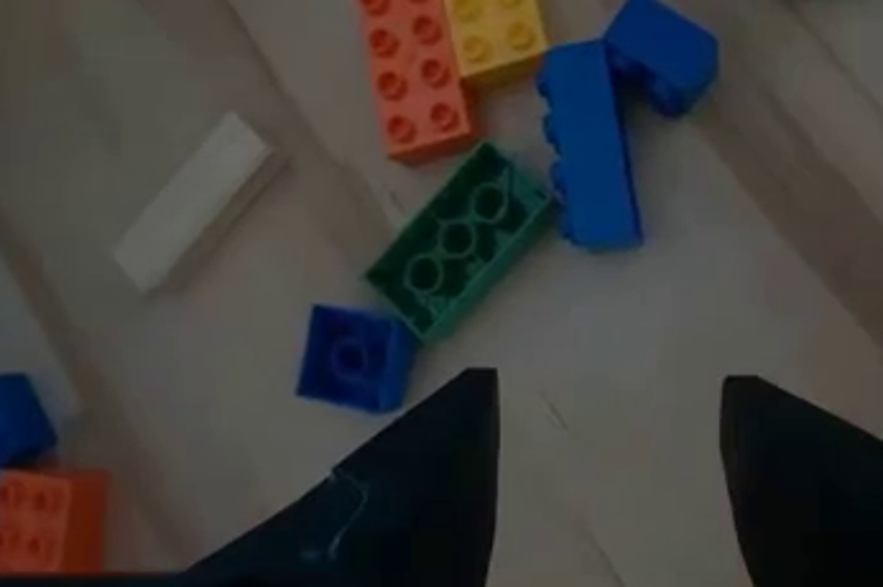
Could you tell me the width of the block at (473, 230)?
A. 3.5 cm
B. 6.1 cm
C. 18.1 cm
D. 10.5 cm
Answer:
A.
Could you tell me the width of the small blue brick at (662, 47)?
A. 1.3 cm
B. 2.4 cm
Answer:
B.
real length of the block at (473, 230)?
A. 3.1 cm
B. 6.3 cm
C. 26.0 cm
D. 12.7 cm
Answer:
B.
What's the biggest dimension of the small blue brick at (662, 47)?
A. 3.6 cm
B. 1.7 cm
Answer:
A.
